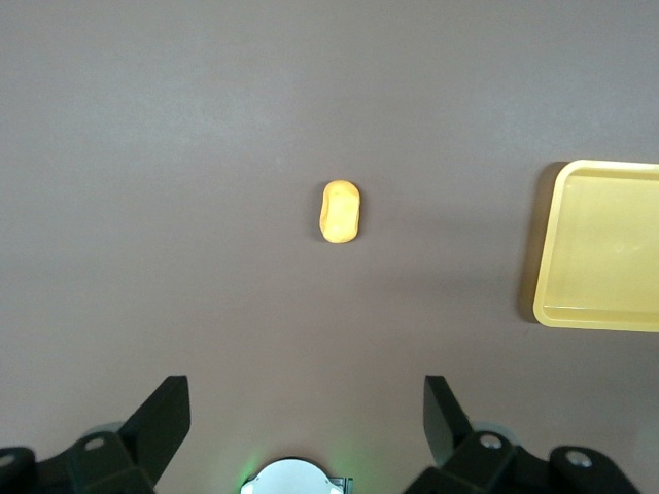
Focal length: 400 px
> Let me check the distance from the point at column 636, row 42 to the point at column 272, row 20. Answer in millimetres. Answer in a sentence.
The distance separating the point at column 636, row 42 and the point at column 272, row 20 is roughly 498 mm.
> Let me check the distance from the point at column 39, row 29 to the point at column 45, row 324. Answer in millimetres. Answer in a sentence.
The distance separating the point at column 39, row 29 and the point at column 45, row 324 is roughly 438 mm.
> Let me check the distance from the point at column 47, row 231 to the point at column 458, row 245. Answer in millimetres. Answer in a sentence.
The distance separating the point at column 47, row 231 and the point at column 458, row 245 is roughly 628 mm.
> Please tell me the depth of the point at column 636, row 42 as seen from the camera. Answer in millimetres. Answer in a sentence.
The distance from the camera to the point at column 636, row 42 is 542 mm.
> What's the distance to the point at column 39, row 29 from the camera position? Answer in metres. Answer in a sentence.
The point at column 39, row 29 has a depth from the camera of 0.545 m.
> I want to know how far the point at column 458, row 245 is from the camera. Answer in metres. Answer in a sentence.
From the viewpoint of this photo, the point at column 458, row 245 is 0.606 m away.
